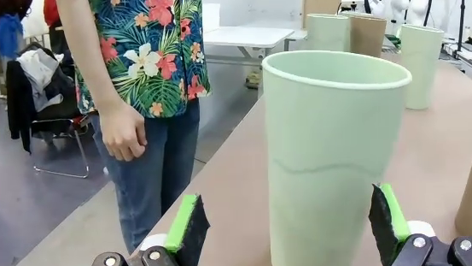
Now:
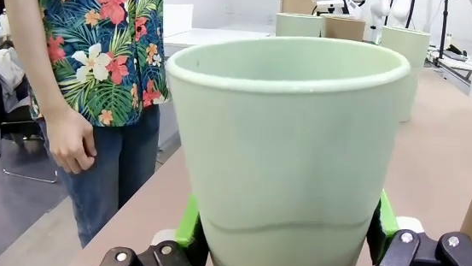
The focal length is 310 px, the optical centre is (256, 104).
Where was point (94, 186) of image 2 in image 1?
[140, 174]
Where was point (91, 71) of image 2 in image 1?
[142, 68]
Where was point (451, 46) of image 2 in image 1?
[470, 39]
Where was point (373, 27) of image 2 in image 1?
[393, 21]
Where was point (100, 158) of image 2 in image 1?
[149, 147]
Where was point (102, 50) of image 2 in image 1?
[152, 49]
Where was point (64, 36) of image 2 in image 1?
[115, 37]
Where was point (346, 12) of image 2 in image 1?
[369, 10]
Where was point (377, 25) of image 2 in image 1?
[397, 19]
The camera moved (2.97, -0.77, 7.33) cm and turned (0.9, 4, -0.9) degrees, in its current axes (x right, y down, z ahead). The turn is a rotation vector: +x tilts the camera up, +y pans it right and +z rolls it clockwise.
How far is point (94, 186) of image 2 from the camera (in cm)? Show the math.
Match in image 1: (140, 174)
Lens distortion: too large to triangulate
Estimated depth ~ 62.8 cm
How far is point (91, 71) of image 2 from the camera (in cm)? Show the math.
Match in image 1: (142, 68)
Lens distortion: too large to triangulate
Estimated depth ~ 52.2 cm
